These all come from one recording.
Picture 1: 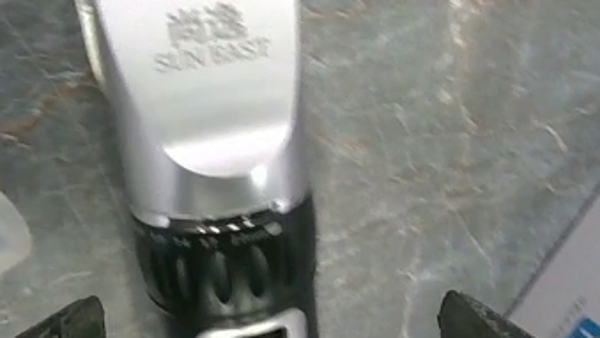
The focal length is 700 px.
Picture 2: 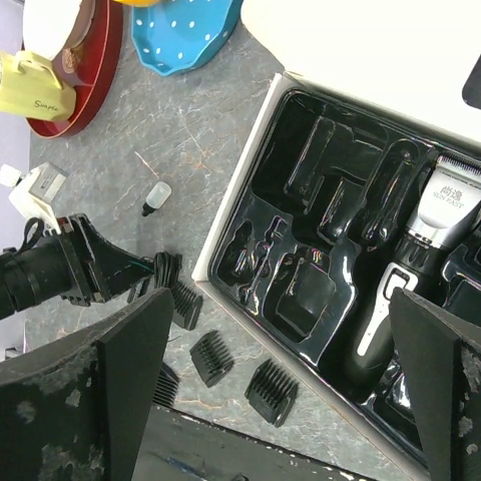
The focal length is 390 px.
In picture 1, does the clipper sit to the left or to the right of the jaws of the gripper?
Left.
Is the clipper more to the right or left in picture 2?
Right.
